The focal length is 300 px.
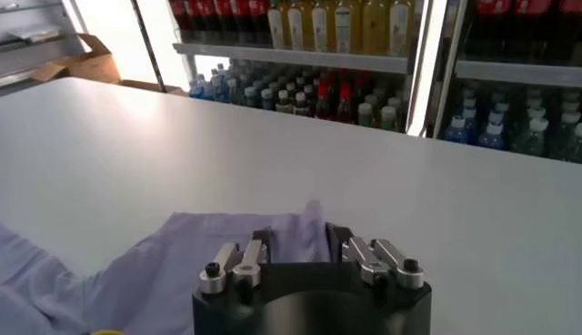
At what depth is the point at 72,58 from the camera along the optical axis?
7.775ft

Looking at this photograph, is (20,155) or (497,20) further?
(497,20)

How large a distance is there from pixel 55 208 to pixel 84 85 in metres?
0.379

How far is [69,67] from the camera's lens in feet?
7.164

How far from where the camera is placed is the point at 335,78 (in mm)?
920

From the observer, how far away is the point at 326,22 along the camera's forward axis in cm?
81.4

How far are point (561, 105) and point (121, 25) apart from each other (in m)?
2.597

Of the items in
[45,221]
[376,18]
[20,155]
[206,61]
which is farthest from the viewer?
[206,61]

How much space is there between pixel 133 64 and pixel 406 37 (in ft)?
7.828

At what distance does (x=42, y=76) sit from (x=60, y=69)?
15.6cm

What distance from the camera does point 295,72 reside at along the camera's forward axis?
1030 millimetres

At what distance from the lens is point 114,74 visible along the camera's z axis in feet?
7.996

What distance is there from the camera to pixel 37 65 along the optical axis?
2479 mm

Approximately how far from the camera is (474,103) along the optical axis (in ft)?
2.514

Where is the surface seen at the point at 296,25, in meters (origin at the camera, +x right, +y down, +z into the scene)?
(0.007, -0.412, 0.854)

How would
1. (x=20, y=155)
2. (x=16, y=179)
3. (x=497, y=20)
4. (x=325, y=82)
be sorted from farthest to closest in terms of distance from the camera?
(x=325, y=82), (x=497, y=20), (x=20, y=155), (x=16, y=179)

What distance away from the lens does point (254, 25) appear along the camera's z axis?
942mm

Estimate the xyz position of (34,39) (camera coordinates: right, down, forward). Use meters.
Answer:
(-2.120, -1.069, 2.443)

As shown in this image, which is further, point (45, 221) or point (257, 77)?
point (257, 77)

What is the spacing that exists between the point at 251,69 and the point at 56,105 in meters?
0.712

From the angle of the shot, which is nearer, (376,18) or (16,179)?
(16,179)

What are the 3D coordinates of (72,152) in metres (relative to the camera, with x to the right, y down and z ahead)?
(-0.267, -0.022, 0.360)

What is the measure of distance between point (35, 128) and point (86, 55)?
243.7 centimetres
